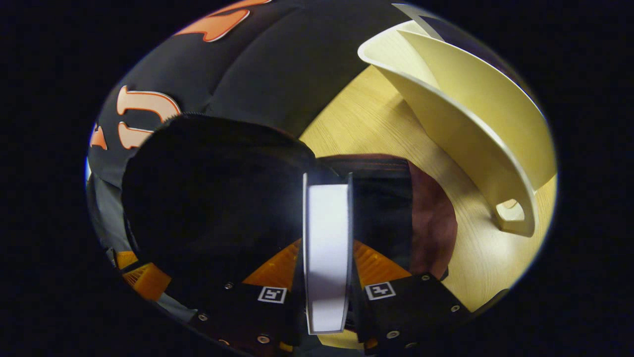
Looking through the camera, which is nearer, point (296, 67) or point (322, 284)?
point (322, 284)

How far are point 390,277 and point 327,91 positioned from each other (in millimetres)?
445

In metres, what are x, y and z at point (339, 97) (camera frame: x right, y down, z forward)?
(0.060, -0.266, 0.379)

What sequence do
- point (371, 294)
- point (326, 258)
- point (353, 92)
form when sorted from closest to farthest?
point (371, 294) → point (326, 258) → point (353, 92)

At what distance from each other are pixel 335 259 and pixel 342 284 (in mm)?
26

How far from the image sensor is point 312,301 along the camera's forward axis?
0.295 ft

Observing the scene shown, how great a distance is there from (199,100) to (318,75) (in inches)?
11.96

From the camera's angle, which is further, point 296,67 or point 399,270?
point 296,67

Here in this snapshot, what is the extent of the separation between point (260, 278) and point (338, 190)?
0.284ft

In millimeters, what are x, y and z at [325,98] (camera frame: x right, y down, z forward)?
(21, -261, 380)

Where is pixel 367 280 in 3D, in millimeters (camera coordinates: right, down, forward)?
(29, 64, 73)

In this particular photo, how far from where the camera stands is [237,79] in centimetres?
23.6

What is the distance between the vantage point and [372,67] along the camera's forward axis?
0.305 metres

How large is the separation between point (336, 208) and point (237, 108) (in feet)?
1.179

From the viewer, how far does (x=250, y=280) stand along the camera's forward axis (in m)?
0.071

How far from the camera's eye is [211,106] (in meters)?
0.278

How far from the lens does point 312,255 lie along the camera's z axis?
103mm

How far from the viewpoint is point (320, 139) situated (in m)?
0.397

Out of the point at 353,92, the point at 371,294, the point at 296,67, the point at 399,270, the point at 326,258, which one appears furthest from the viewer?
the point at 353,92

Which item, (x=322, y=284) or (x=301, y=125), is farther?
(x=301, y=125)

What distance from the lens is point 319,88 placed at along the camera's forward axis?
0.337 m

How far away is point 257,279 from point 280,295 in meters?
0.024

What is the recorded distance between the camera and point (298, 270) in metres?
0.091
